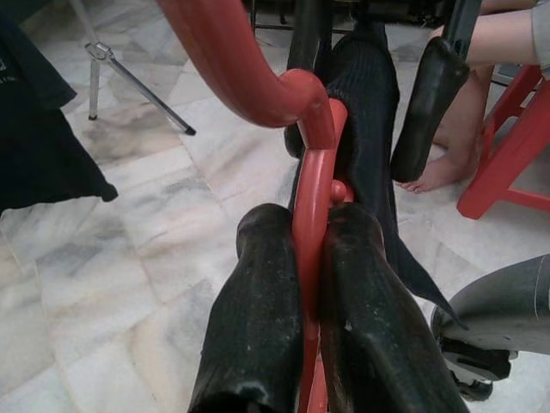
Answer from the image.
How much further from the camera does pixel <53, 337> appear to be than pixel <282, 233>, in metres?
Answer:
I'd say 0.774m.
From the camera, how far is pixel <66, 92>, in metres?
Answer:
The depth is 0.692m.
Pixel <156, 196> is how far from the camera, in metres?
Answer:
It's about 1.061m away.
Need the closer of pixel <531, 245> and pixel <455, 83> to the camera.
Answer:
Pixel <455, 83> is the nearer one.
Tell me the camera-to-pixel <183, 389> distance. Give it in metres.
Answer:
Depth: 0.768m.
